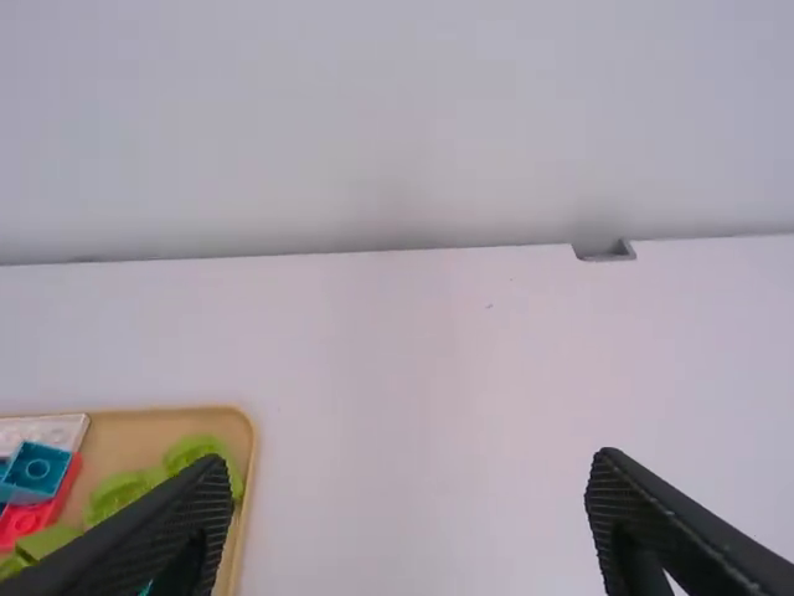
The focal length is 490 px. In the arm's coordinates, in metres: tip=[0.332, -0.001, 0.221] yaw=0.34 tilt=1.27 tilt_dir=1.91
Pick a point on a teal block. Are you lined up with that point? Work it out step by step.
Teal block: at (36, 467)
Going straight down, the gripper lands: below the image
Offset right in the image ~ -0.259 m
Offset up in the image ~ 0.117 m
Image right, in the arm's axes = (cos(yaw), sin(yaw)) = (cos(0.34), sin(0.34)) = (0.943, 0.333)
Image up, in the arm's axes = (-sin(yaw), cos(yaw)) = (-0.333, 0.943)
Move = offset right * image right + offset up * image up = -0.259 * (0.943, 0.333) + 0.117 * (-0.333, 0.943) = (-0.283, 0.024) m
Target = tip + move = (0.332, -0.001) + (-0.283, 0.024) = (0.049, 0.023) m
Distance to move = sqrt((-0.283)**2 + 0.024**2) = 0.284 m
Lined up (within 0.02 m)? 0.284 >= 0.02, so no
